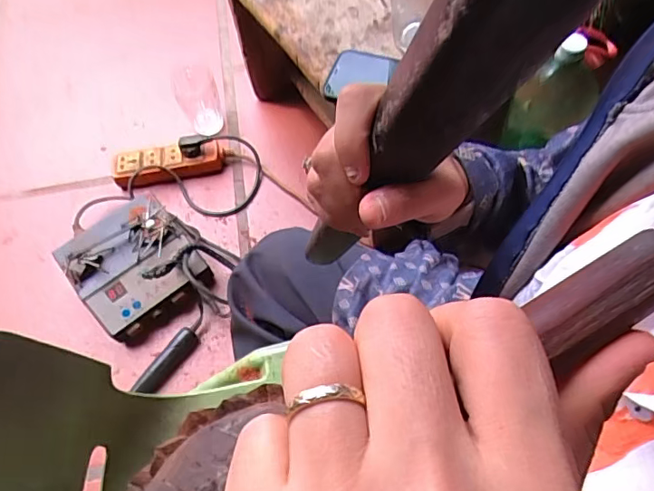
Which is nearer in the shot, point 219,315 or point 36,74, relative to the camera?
point 219,315

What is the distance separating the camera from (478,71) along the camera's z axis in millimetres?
183

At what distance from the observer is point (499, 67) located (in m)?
0.18

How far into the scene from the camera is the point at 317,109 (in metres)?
0.92

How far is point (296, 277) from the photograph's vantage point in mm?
580

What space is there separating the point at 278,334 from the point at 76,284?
1.162 ft

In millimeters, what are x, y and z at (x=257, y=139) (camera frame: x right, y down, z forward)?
(-127, -196, 961)

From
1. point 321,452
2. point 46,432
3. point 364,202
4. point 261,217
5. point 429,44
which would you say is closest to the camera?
point 321,452

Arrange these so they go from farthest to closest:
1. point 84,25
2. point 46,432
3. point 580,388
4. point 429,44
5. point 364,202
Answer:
point 84,25, point 46,432, point 364,202, point 429,44, point 580,388

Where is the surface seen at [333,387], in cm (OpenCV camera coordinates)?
(0.1, 3.0, 10.9)

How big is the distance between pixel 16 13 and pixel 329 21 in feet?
2.48

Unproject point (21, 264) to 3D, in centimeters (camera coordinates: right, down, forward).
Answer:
(-50.9, 3.1, 87.5)

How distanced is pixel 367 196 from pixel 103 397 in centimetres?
32.0

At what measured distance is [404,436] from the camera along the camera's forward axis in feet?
0.33

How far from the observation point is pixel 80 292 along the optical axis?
29.65 inches

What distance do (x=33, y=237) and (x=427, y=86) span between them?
0.88 m

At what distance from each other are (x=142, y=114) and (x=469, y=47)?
900mm

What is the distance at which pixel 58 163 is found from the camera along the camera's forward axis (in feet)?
3.21

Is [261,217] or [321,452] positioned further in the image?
[261,217]

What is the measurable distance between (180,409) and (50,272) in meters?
0.49

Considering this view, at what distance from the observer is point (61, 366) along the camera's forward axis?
38.6 cm

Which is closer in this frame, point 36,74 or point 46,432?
point 46,432

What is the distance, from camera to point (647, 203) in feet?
0.80
